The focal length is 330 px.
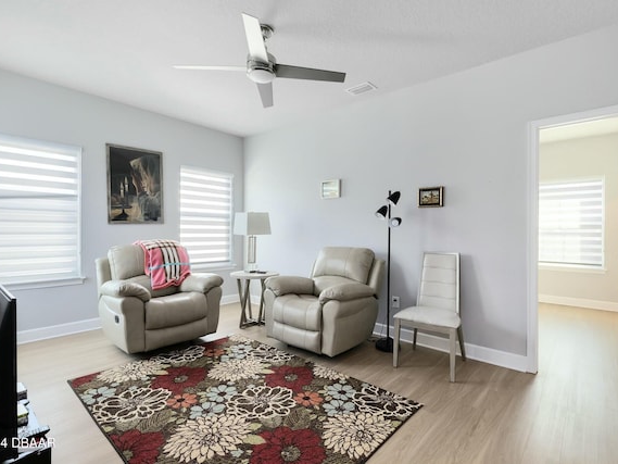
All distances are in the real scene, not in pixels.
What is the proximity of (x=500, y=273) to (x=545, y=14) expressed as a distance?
1.97m

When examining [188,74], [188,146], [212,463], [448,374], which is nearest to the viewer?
[212,463]

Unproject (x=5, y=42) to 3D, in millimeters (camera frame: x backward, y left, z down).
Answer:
(-2732, 2472, -1545)

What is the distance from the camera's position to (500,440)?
1.83m

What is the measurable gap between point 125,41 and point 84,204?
1.96 metres

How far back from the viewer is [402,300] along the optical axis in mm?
3521

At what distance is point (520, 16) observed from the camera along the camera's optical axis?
2.25 metres

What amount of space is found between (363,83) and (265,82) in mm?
1450

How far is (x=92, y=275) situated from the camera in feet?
12.6

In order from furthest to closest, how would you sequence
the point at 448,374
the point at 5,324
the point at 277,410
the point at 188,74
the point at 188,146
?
the point at 188,146
the point at 188,74
the point at 448,374
the point at 277,410
the point at 5,324

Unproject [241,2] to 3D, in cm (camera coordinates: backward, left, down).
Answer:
(-217, 44, -151)

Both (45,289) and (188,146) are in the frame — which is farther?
(188,146)

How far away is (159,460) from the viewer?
1.67 m

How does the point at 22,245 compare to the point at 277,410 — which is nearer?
the point at 277,410

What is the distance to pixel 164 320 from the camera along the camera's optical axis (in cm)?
296

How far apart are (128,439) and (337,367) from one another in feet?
5.13

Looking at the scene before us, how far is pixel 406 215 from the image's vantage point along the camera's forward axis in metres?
3.48

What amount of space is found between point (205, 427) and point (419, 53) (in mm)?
3184

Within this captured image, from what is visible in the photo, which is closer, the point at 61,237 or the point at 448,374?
the point at 448,374

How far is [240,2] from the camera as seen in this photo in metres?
2.17

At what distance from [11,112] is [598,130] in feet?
23.5

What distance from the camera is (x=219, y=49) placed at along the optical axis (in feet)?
8.98

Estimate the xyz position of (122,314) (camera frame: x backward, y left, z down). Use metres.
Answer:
(-2.80, 1.57, 0.69)
